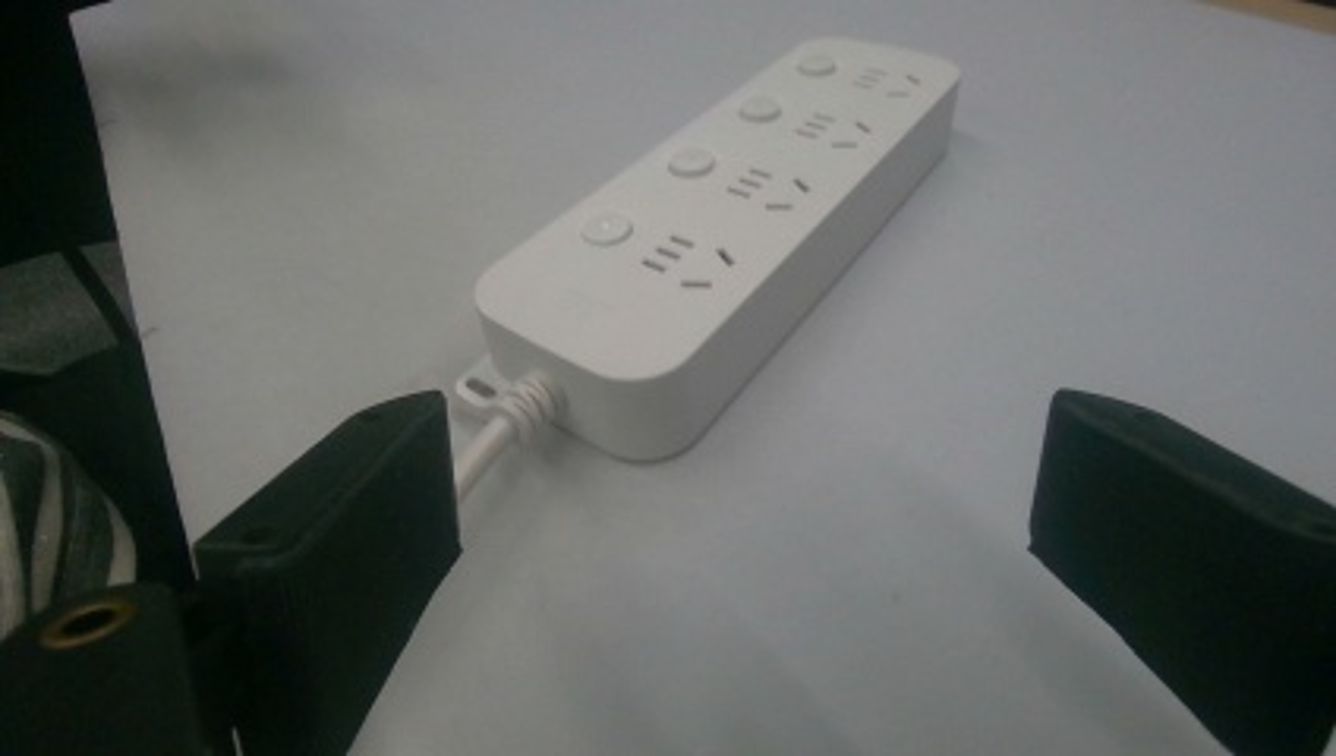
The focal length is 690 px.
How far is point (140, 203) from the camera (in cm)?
28.5
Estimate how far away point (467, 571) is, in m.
0.160
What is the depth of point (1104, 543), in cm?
8.2
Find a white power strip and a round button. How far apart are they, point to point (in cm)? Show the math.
White power strip: pixel (647, 300), depth ≈ 17.5 cm
Round button: pixel (606, 231), depth ≈ 19.6 cm
Difference across the image ≈ 2.5 cm
Depth difference = 19.6 - 17.5 = 2.1 cm
Distance = √(difference across the image² + depth difference²) = √(2.5² + 2.1²) = 3.3 cm
